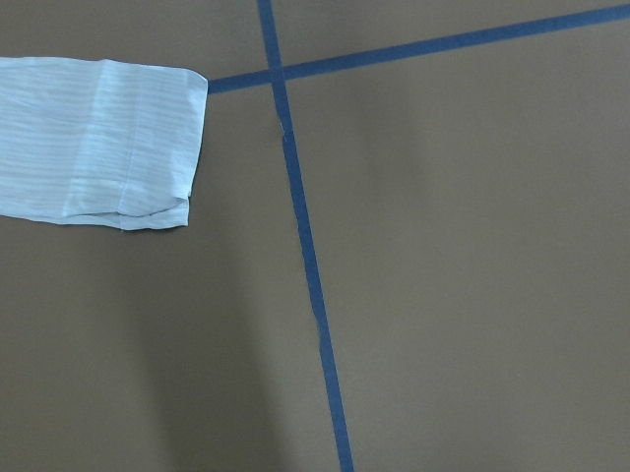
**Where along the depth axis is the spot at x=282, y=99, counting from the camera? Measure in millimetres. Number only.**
339

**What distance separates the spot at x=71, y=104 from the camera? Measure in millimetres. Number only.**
339

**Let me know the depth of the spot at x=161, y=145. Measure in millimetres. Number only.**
337

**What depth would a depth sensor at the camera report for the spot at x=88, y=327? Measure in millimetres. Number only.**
346

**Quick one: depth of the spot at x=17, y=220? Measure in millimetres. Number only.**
344

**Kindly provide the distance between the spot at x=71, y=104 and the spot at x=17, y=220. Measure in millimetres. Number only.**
97

